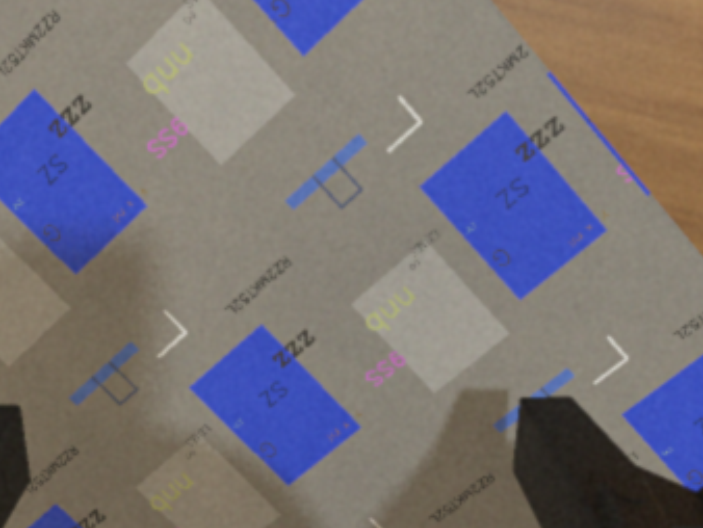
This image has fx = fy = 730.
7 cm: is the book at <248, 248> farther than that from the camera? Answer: Yes.
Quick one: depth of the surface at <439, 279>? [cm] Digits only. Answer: 14.8
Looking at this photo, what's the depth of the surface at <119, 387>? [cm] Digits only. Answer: 15.5
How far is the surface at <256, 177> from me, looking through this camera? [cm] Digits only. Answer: 14.3
